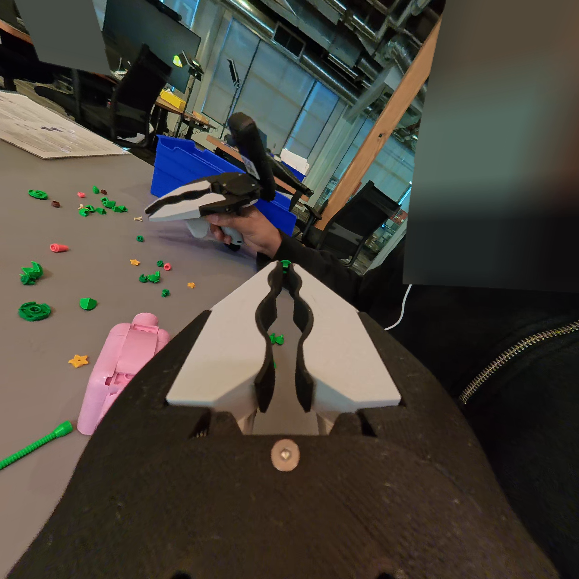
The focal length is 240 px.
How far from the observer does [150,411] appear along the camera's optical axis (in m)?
0.06

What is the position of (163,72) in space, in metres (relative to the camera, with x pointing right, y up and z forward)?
(-0.917, 1.582, 1.769)

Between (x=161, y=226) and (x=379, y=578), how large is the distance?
0.43 m

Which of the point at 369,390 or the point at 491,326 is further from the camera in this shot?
the point at 491,326

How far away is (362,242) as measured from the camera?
213.5 cm

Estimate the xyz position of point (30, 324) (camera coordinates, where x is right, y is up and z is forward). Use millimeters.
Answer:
(-181, -24, 170)

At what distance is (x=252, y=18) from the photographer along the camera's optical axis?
455.5cm

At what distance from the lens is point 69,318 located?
0.617 ft

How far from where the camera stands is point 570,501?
0.13m

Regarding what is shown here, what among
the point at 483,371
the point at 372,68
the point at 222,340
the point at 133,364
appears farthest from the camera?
the point at 372,68

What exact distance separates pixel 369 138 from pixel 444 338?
9.384 ft

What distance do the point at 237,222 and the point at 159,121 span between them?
416.2 cm

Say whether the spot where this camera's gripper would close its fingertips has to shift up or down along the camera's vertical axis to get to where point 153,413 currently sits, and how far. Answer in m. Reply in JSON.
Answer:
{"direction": "down", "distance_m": 0.046}

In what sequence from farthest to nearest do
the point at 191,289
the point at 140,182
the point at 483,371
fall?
the point at 140,182
the point at 191,289
the point at 483,371

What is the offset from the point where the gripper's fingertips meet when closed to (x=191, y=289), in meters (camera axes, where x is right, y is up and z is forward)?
(-0.119, -0.015, 0.142)

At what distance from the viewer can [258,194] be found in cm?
36.0

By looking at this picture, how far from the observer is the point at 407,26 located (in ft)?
9.55

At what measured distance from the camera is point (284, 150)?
2.48m

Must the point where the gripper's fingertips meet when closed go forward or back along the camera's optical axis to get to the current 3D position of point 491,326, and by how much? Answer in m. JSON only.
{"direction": "forward", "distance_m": 0.060}

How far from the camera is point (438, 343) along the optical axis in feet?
0.81

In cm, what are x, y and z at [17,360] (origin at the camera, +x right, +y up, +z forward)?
(-16.7, -4.4, 15.0)

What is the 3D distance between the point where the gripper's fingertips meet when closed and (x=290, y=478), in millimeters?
117

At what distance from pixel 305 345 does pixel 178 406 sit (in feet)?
0.13

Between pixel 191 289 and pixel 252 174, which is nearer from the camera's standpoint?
pixel 191 289

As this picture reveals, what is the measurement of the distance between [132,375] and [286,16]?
5925 millimetres

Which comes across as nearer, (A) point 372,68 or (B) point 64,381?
(B) point 64,381

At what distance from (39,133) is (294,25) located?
220.93 inches
